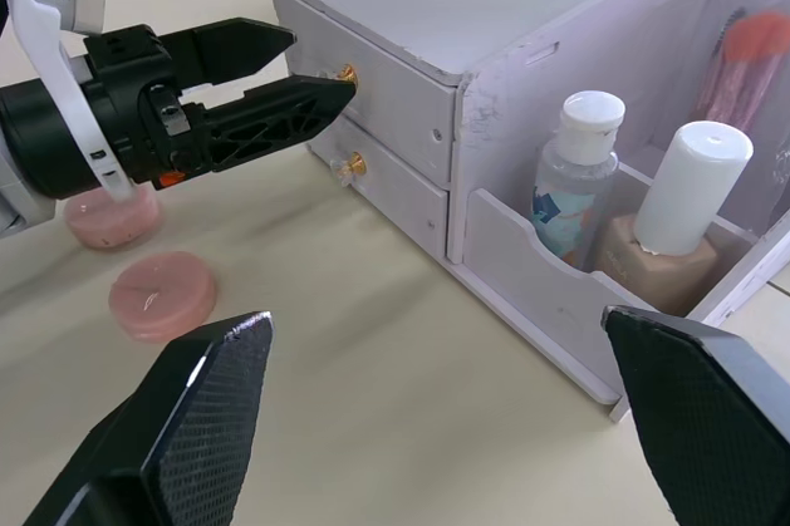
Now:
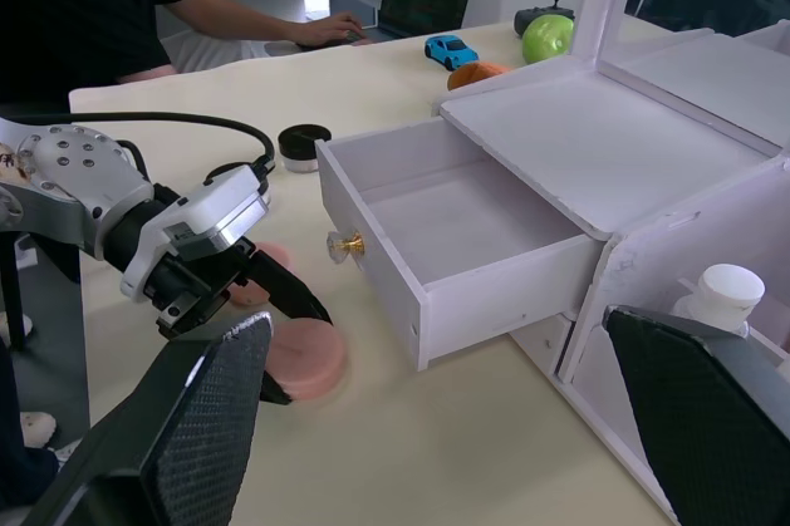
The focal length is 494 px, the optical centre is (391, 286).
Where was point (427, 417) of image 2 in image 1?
[314, 324]
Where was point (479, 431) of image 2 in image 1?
[370, 328]
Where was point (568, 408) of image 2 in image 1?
[462, 289]
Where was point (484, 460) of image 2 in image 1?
[377, 355]
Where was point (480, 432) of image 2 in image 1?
[372, 329]
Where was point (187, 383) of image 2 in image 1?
on the gripper
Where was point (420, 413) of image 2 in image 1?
[306, 322]
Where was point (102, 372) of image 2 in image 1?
out of view
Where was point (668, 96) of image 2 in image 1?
out of view
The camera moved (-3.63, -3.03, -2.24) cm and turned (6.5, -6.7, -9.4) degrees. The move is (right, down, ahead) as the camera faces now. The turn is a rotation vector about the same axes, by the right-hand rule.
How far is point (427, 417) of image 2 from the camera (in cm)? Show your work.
In image 1: (314, 324)
Lens distortion: small
Without the rotation = (314, 324) rotated by (-6.5, 6.7, 9.4) degrees = (362, 372)
Shift in x = 362 - 427 = -65 px
Pixels from centre = 362 - 391 = -29 px
Depth = (focal length × move right - pixels from centre × move ahead) / shift = (494 × (-3.63) - (-29) × (-2.24)) / (-65) = (-1793.22 - 64.96) / (-65) = -1858.18 / (-65) = 28.6 cm
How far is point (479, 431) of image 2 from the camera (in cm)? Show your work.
In image 1: (370, 328)
Lens distortion: small
Without the rotation = (370, 328) rotated by (-6.5, 6.7, 9.4) degrees = (416, 386)
Shift in x = 416 - 479 = -63 px
Pixels from centre = 416 - 391 = 25 px
Depth = (focal length × move right - pixels from centre × move ahead) / shift = (494 × (-3.63) - 25 × (-2.24)) / (-63) = (-1793.22 - (-56)) / (-63) = -1737.22 / (-63) = 27.6 cm
